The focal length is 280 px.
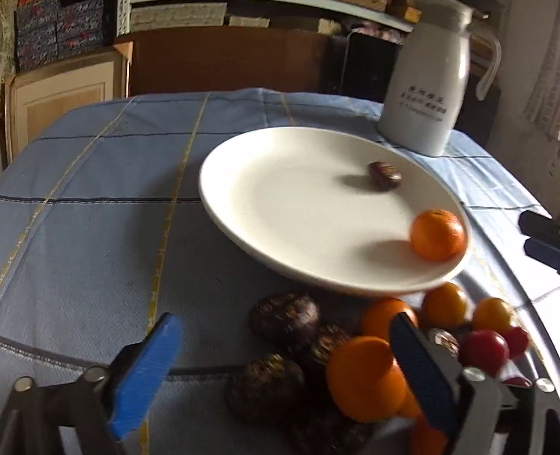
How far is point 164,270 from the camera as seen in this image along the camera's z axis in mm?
197

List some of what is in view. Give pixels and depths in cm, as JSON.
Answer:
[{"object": "blue checked counter", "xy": [81, 237], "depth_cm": 20.6}, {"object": "white plate", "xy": [288, 195], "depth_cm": 27.6}, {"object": "white jug", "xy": [427, 89], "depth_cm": 38.3}, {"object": "dark passion fruit", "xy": [385, 176], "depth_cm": 29.8}, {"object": "orange", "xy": [437, 235], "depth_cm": 20.1}]

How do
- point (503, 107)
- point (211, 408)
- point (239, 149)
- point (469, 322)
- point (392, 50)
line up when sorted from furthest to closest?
point (503, 107) → point (392, 50) → point (239, 149) → point (469, 322) → point (211, 408)

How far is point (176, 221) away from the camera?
237 mm

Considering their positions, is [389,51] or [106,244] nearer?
[106,244]

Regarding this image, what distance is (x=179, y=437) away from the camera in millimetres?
111

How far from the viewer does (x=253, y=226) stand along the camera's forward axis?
0.23 meters

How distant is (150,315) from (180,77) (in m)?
1.10

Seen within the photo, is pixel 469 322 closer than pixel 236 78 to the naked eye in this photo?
Yes

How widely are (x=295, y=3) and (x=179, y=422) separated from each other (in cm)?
130.9

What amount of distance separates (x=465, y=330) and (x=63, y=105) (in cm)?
135.8

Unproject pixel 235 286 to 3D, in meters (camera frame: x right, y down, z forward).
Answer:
(-0.031, 0.041, 0.195)

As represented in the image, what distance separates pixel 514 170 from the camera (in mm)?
1162

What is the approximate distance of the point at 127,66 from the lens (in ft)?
2.80

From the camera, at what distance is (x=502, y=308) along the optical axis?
16.1cm

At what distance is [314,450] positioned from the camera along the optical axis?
0.328 feet

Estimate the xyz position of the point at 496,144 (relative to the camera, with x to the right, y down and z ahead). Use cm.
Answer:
(123.9, -49.9, 123.8)

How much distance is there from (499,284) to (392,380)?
0.22 m
